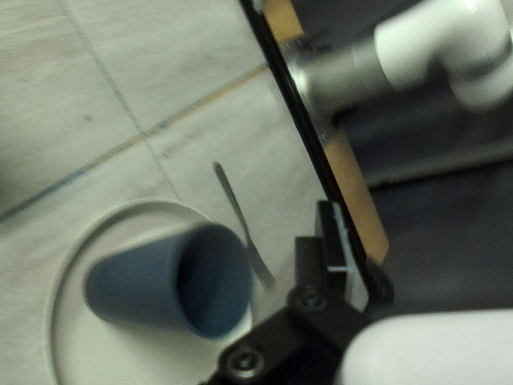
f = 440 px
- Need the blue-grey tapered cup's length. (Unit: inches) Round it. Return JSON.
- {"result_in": 6}
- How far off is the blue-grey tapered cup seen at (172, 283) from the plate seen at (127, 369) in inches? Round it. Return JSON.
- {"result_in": 7}
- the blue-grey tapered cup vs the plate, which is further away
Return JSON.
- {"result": "plate"}
